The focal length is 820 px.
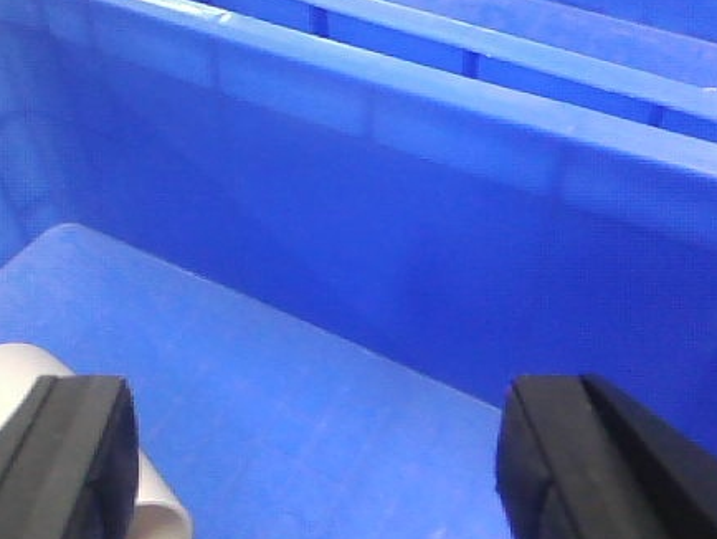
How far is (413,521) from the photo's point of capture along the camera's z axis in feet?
1.11

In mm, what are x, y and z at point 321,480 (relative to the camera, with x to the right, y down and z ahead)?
(-16, 88, 350)

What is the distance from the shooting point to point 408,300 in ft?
1.15

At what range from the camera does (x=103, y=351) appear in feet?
1.29

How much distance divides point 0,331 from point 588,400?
0.36 m

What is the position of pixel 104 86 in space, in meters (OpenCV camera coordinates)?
(-0.112, -0.081, 0.352)

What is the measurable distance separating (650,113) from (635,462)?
0.21m

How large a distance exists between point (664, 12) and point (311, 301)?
350 millimetres

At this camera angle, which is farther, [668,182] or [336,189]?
[336,189]

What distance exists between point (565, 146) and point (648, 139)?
0.078 ft

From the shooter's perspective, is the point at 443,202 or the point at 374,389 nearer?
the point at 443,202

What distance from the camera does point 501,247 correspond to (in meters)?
0.30

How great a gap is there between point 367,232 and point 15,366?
14.6 centimetres

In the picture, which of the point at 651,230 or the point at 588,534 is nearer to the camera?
the point at 588,534

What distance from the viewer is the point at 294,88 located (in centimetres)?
29.7

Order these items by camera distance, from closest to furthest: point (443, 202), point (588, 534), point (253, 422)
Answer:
point (588, 534)
point (443, 202)
point (253, 422)

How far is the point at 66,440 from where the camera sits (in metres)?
0.10

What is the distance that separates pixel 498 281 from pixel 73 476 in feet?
0.77

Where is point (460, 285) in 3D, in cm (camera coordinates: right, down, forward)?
(4.0, 0.6, 32.7)

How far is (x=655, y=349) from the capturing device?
0.30 metres

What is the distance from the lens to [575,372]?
1.067ft

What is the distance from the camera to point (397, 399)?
374 millimetres

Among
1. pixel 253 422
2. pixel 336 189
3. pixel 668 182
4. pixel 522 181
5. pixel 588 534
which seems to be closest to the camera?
pixel 588 534
